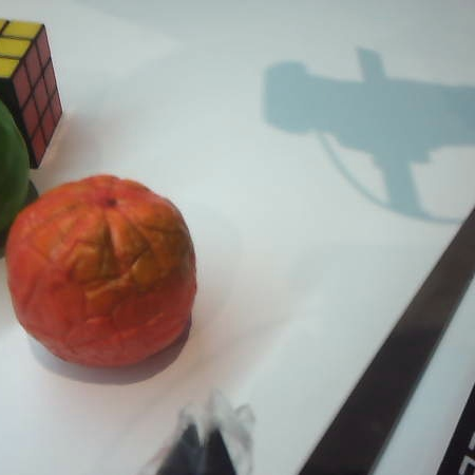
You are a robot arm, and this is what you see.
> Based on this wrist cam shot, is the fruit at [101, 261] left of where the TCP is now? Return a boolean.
True
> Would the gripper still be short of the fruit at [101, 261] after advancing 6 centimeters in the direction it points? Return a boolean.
True
